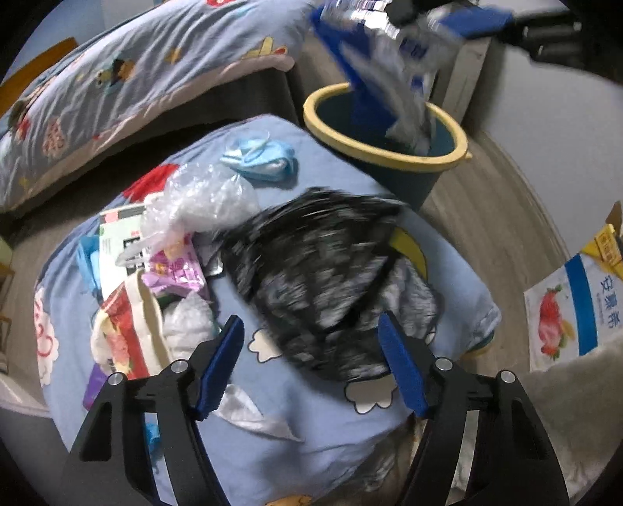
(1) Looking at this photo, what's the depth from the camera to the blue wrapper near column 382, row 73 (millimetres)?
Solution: ~99 mm.
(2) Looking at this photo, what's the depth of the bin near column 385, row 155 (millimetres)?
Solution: ~245 mm.
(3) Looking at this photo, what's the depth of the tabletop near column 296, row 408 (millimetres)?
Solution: ~152 mm.
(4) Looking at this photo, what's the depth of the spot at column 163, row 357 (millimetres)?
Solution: ~128 mm.
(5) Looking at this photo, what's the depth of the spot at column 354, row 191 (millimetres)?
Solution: ~253 mm.
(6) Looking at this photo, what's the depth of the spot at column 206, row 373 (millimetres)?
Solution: ~68 mm.
